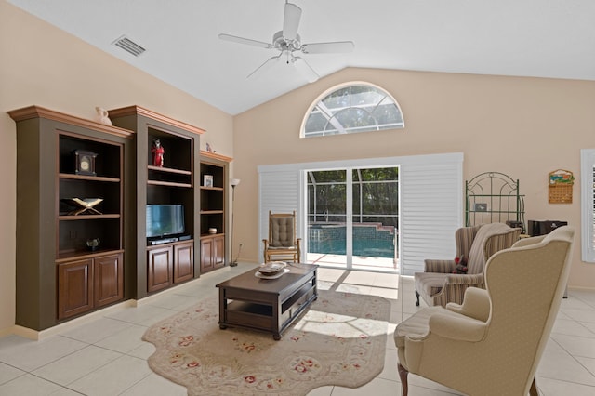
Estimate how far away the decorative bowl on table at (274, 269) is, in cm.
324.3
